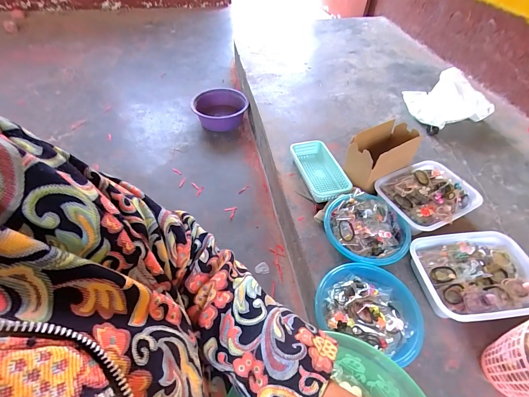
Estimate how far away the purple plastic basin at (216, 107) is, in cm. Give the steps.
Edges: (190, 105), (248, 105)
Actual size ≈ 30.2 cm
Apparent size = 248 − 190 = 58 px
Focal length ≈ 270 px
Distance from the camera = focal length × actual size / apparent size = 270 × 30.2 / 58 = 140.6 cm
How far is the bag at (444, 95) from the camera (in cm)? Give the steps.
Edges: (402, 92), (494, 110)
Actual size ≈ 39.3 cm
Apparent size = √((494 − 402)² + (110 − 92)²) = 94 px
Distance from the camera = focal length × actual size / apparent size = 270 × 39.3 / 94 = 112.9 cm
